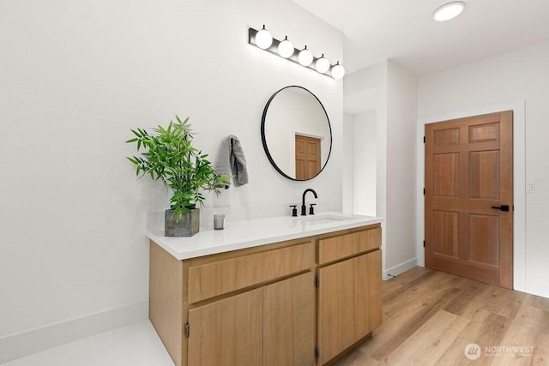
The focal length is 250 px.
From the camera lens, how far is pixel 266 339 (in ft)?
3.81

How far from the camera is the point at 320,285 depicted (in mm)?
1396

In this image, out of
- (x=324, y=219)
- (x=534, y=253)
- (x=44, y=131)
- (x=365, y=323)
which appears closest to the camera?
(x=44, y=131)

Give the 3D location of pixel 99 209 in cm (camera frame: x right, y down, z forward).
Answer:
(-85, 13, 124)

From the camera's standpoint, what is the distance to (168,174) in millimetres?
1289

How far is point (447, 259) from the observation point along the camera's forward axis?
3201 mm

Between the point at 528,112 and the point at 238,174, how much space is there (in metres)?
3.11

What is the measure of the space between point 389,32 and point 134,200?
268 cm

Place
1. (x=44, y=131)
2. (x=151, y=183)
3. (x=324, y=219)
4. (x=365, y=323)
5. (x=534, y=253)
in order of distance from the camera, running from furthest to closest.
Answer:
1. (x=534, y=253)
2. (x=324, y=219)
3. (x=365, y=323)
4. (x=151, y=183)
5. (x=44, y=131)

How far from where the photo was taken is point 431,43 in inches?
104

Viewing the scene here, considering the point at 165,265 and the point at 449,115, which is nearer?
the point at 165,265

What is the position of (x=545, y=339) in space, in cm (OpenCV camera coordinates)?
(195, 113, 183)

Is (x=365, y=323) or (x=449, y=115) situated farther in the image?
(x=449, y=115)

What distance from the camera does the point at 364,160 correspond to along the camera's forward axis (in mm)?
4488

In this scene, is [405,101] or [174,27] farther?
[405,101]

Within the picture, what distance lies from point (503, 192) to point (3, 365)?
4.03 metres

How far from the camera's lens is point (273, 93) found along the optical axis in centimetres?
193

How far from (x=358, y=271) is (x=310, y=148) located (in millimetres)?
1027

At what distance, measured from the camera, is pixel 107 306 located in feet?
4.11

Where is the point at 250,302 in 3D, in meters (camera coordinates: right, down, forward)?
(-0.11, 0.52, 1.11)

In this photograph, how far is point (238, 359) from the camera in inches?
42.2

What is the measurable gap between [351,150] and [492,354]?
342cm

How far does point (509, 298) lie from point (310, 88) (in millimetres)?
2808
